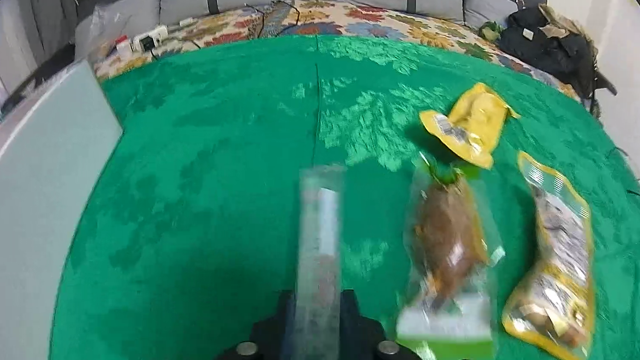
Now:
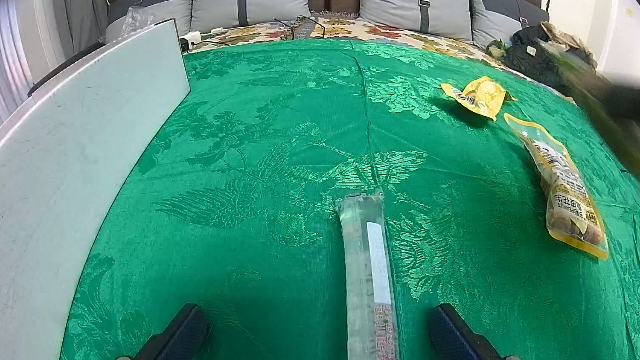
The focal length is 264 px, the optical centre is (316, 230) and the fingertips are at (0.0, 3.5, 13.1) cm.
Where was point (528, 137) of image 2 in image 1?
[540, 187]
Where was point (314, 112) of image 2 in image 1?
[245, 172]
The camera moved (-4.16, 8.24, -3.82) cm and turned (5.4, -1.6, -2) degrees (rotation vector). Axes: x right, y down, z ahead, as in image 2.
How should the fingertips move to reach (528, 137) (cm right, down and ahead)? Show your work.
Match in image 1: (540, 187)
Lens distortion: too large to triangulate
Estimated depth ≈ 18.4 cm
Right of the camera ≈ 20.9 cm
Down from the camera ≈ -9.2 cm
Offset = (right, down, depth) - fingertips = (20.9, -9.2, 18.4) - (0.0, 3.5, 13.1) = (20.9, -12.7, 5.3) cm
Between the fingers? no
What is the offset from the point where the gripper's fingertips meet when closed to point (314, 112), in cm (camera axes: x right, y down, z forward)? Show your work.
Match in image 1: (245, 172)
Lens distortion: too large to triangulate
Estimated depth ≈ 22.2 cm
Right of the camera ≈ -0.1 cm
Down from the camera ≈ -10.7 cm
Offset = (right, down, depth) - fingertips = (-0.1, -10.7, 22.2) - (0.0, 3.5, 13.1) = (-0.1, -14.2, 9.1) cm
Between the fingers? no
